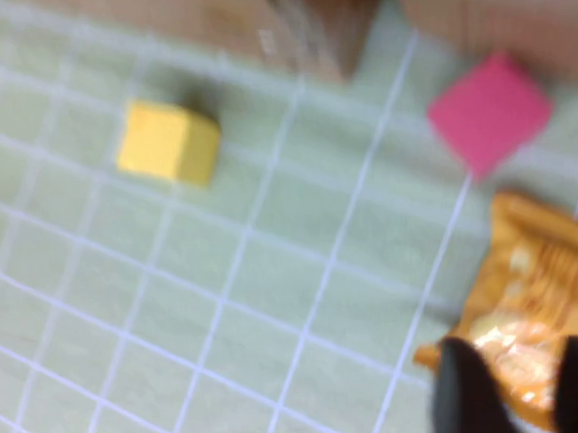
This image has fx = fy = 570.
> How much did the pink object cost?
The photo can't show what the pink object cost, so I can't tell.
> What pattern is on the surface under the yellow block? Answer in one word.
Grid
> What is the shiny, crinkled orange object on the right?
A plastic packet
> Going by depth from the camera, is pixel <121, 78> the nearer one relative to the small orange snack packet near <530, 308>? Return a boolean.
false
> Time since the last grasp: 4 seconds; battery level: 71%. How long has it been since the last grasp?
It has been 4 seconds since the last grasp.
